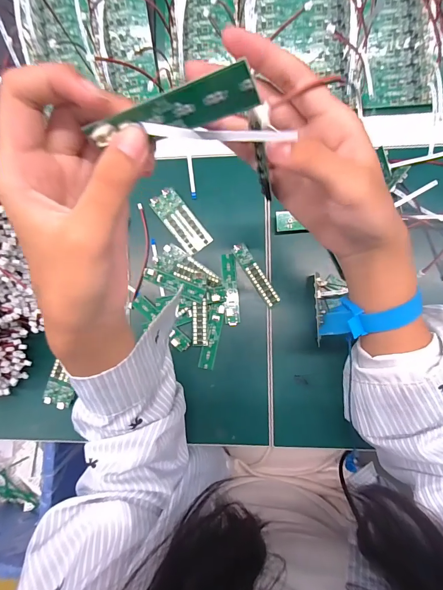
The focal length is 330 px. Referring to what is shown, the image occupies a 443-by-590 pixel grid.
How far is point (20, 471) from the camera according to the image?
26.40 inches

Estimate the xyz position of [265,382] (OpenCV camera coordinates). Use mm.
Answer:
(51, 101, 379)

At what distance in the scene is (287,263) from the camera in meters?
0.391

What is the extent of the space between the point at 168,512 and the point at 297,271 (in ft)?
0.894

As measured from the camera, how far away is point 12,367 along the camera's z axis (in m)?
0.374

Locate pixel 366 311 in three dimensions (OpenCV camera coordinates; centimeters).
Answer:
(11.4, 1.3, 25.8)

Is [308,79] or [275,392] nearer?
[308,79]

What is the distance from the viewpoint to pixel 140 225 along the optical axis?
40.5cm

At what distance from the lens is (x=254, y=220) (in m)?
0.394

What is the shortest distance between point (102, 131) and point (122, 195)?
0.029m

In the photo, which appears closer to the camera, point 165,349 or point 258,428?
point 165,349

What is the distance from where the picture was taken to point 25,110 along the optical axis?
0.138 meters

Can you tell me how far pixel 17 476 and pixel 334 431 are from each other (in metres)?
0.663

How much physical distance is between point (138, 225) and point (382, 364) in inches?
12.10

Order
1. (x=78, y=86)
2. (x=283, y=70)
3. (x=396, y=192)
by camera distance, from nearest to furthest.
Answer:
(x=78, y=86), (x=283, y=70), (x=396, y=192)

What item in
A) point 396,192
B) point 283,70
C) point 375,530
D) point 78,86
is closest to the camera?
point 78,86

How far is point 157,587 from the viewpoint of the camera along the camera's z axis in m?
0.193

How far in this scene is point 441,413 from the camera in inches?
10.63

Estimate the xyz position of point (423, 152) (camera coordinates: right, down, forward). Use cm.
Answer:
(22.1, -15.7, 35.8)

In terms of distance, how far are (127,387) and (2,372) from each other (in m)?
0.213

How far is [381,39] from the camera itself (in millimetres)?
400

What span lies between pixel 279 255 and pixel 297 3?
1.052 feet

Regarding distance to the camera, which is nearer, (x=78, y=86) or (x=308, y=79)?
(x=78, y=86)
